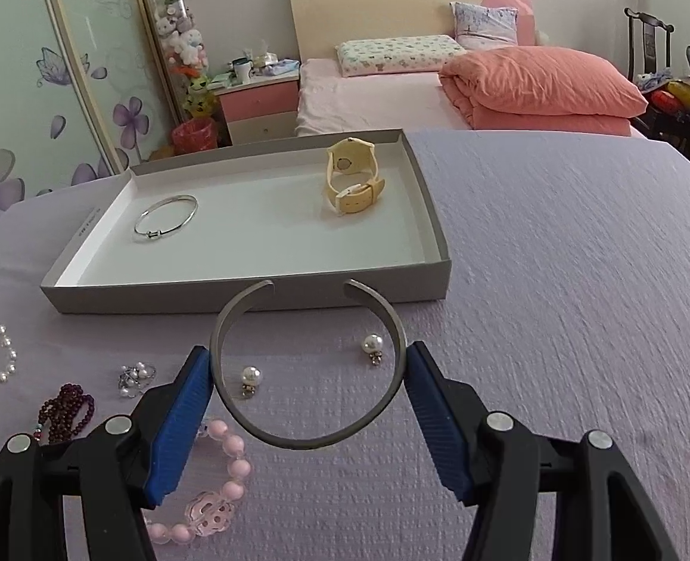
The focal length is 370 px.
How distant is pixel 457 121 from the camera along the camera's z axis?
1.146 m

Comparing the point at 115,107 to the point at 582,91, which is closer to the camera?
the point at 582,91

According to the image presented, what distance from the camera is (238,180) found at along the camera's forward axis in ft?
1.228

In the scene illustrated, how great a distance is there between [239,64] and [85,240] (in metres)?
1.887

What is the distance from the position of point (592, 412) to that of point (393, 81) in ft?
5.288

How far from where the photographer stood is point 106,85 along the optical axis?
1.300 m

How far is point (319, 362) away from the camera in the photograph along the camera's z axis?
8.55 inches

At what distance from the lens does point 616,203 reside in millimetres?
298

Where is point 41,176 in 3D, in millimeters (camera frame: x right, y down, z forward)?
(-1110, -368, 969)

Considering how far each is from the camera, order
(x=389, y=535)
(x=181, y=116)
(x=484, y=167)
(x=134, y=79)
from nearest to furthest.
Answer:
(x=389, y=535)
(x=484, y=167)
(x=134, y=79)
(x=181, y=116)

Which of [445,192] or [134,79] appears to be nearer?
[445,192]

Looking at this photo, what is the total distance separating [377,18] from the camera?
1699 mm

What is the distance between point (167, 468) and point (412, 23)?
228.4cm

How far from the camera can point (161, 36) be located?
1546 mm

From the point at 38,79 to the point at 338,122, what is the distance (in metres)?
1.202

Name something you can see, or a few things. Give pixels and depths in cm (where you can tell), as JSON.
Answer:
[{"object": "dark red bead string", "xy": [66, 410]}, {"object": "grey tray", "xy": [301, 291], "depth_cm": 22.9}, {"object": "pink bead bracelet", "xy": [215, 496]}, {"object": "open grey cuff bangle", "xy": [305, 365]}]

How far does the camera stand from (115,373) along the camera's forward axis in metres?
0.217

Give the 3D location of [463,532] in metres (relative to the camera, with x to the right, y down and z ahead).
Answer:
(0.060, 0.121, 0.140)
